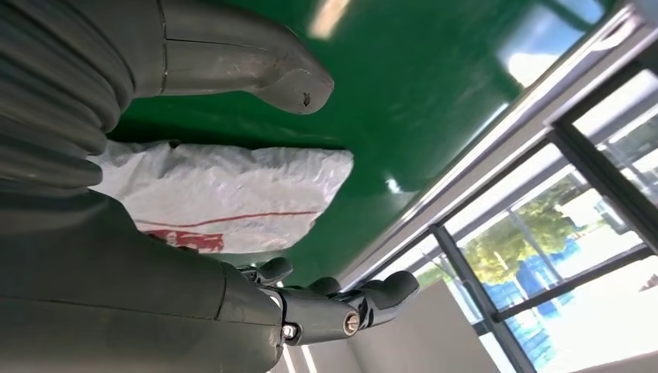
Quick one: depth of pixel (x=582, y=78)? 1.78 m.
